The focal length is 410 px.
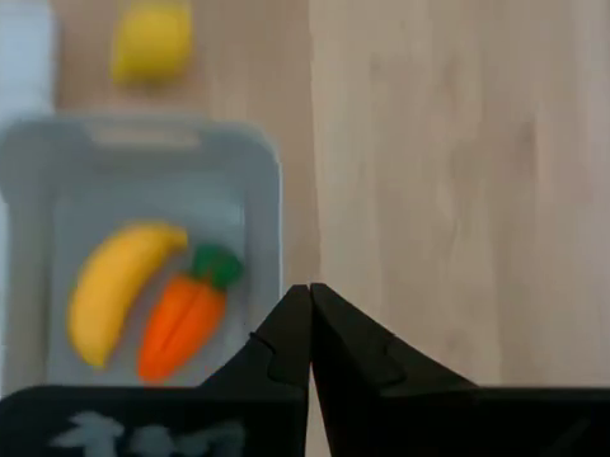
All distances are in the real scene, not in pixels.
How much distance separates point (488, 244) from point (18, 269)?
1.099ft

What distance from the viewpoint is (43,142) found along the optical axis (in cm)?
20.8

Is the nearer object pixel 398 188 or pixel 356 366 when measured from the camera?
pixel 356 366

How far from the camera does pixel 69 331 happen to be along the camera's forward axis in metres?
0.232

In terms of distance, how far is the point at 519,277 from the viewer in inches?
13.85

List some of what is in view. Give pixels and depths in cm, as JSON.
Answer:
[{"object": "banana", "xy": [117, 302], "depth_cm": 23.5}, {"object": "tupperware", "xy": [27, 165], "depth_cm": 20.6}, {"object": "carrot", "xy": [182, 326], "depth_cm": 24.2}]

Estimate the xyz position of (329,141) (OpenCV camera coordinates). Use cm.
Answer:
(1.8, -6.7, 31.7)

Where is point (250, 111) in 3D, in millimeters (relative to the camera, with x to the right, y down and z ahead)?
(-41, -88, 302)

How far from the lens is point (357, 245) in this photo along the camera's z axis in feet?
1.037

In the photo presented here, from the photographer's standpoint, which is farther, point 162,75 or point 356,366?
point 162,75

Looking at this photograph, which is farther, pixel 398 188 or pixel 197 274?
pixel 398 188

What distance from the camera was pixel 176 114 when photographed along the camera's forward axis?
285 mm

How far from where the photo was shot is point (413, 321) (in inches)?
12.63

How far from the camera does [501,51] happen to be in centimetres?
36.9

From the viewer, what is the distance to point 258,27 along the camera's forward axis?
304 mm

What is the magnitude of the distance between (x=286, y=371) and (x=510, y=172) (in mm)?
355

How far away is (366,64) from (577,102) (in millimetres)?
206

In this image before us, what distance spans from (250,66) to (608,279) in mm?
352
